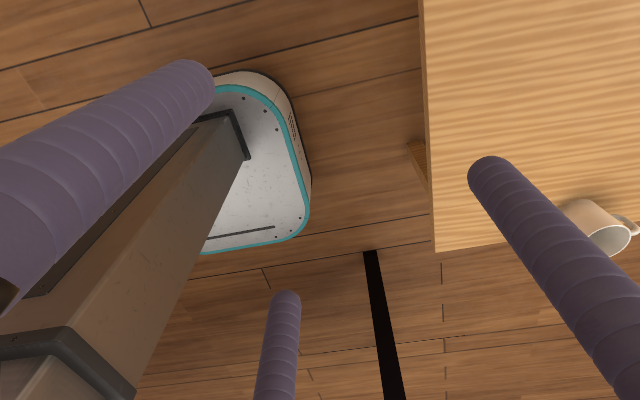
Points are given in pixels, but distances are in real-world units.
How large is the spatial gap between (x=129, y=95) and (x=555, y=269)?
10.8cm

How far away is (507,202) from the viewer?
102 mm

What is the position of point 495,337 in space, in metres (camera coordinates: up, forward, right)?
(-0.729, 1.705, 0.930)

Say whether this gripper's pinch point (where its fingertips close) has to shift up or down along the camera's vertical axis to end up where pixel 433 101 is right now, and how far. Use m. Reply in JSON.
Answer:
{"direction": "up", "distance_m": 0.175}

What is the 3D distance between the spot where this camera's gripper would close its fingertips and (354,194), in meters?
1.09

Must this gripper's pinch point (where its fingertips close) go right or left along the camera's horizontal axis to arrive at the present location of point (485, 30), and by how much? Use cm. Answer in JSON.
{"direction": "right", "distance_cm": 26.3}

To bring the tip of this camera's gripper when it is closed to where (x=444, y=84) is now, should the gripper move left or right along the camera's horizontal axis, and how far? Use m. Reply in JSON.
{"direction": "right", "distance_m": 0.215}

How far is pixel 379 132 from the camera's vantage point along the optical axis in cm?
109.1

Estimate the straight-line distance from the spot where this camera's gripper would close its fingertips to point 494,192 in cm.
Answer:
6.6

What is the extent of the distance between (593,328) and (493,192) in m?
0.05

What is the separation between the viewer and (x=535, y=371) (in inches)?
73.92

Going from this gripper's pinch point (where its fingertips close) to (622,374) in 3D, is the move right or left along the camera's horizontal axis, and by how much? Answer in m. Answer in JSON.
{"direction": "right", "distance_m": 0.055}

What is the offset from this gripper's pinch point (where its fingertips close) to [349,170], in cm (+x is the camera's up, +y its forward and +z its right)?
(10.6, 103.1, 10.6)

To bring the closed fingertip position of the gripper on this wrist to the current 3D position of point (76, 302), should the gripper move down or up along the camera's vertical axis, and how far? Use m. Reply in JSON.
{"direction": "down", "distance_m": 0.103}

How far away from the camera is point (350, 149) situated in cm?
112.7

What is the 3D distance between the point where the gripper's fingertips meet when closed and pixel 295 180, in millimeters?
764

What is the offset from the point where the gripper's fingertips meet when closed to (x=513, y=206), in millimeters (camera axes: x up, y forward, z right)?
(-4, -42, 58)

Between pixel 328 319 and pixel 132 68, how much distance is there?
1.35m

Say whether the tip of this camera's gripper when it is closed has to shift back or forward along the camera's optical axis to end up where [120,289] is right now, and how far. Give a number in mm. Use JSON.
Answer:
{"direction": "forward", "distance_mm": 218}

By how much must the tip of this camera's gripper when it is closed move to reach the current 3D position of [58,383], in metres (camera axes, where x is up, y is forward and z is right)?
(-0.167, 0.148, -0.237)
